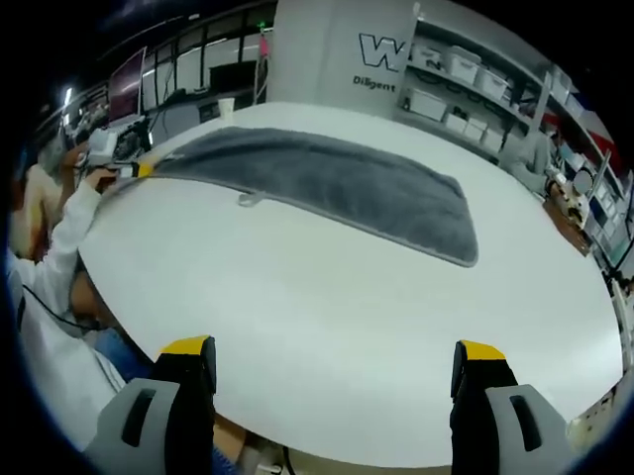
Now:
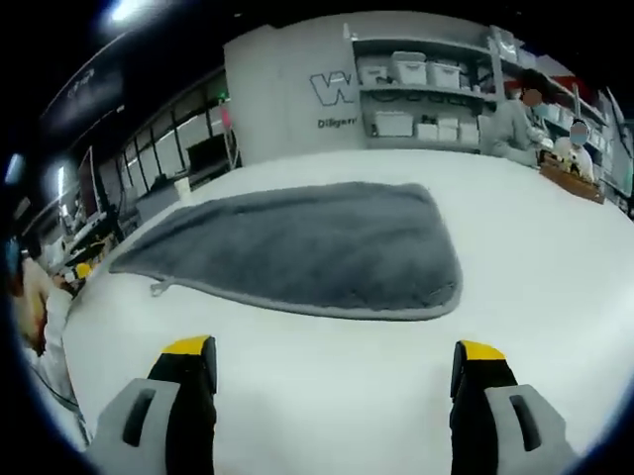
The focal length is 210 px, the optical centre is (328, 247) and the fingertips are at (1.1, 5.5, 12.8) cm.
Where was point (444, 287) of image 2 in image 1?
[469, 252]
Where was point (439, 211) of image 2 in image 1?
[468, 206]
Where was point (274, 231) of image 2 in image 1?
[352, 176]
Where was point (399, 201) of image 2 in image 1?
[442, 188]
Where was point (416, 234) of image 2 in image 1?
[454, 216]
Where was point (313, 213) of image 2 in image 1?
[381, 172]
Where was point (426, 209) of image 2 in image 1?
[460, 201]
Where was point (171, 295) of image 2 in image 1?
[264, 207]
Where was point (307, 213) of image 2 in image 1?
[376, 171]
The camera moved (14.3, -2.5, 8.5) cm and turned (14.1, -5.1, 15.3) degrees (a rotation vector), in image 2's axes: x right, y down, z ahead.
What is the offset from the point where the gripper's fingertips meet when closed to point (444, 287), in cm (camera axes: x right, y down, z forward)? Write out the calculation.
In image 1: (469, 252)
Lens distortion: too large to triangulate
Estimated depth ≈ 16.9 cm
Right of the camera ≈ 10.5 cm
Down from the camera ≈ 3.7 cm
From the fingertips = (right, down, depth) - fingertips = (10.5, 3.7, 16.9) - (1.1, 5.5, 12.8) = (9.4, -1.8, 4.1) cm
If I closed now, would that point be between the fingertips? no
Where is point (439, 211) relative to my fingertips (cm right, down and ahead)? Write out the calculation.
In image 1: (468, 206)
Lens distortion: too large to triangulate
Estimated depth ≈ 28.8 cm
Right of the camera ≈ 17.0 cm
Down from the camera ≈ -5.5 cm
From the fingertips = (right, down, depth) - fingertips = (17.0, -5.5, 28.8) - (1.1, 5.5, 12.8) = (15.9, -11.0, 16.0) cm
If I closed now, would that point be between the fingertips? no
